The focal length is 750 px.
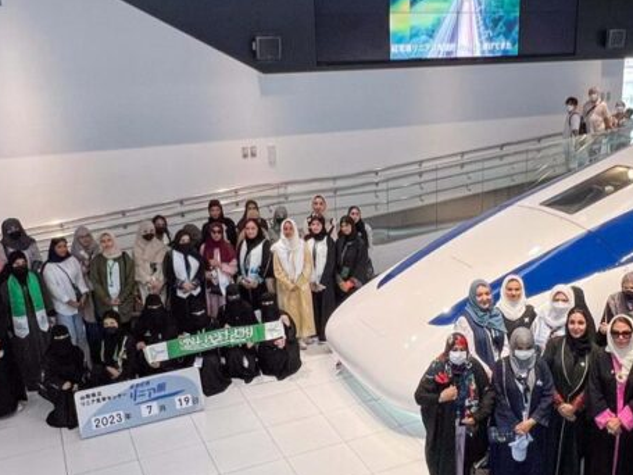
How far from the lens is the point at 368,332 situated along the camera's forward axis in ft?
20.8

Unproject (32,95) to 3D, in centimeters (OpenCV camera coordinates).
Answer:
(-327, -164, 921)

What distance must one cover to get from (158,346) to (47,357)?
0.90m

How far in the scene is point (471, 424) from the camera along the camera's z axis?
4.63 metres

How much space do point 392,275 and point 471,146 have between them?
548 centimetres

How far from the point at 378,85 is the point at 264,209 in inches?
98.8

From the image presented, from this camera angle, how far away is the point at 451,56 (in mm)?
11137

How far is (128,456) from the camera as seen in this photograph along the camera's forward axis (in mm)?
6099

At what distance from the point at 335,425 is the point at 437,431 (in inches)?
71.1

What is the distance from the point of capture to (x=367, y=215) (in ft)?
33.9

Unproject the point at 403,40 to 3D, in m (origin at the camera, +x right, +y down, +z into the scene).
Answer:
(1.26, -2.78, 10.78)

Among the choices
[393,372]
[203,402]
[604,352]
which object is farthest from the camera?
[203,402]

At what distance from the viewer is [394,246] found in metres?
9.63

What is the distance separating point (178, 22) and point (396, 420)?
5868 mm

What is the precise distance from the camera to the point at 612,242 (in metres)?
6.16

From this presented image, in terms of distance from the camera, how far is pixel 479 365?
4659 millimetres

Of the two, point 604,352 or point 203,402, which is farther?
point 203,402

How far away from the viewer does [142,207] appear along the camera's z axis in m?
9.67

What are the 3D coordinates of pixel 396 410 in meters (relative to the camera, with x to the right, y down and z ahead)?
(0.71, 1.52, 6.52)

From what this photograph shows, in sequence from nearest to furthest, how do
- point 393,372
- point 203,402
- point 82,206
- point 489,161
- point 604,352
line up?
1. point 604,352
2. point 393,372
3. point 203,402
4. point 82,206
5. point 489,161

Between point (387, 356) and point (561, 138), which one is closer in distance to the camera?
point (387, 356)

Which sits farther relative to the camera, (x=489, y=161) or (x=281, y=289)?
(x=489, y=161)

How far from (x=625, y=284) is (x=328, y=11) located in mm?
6302
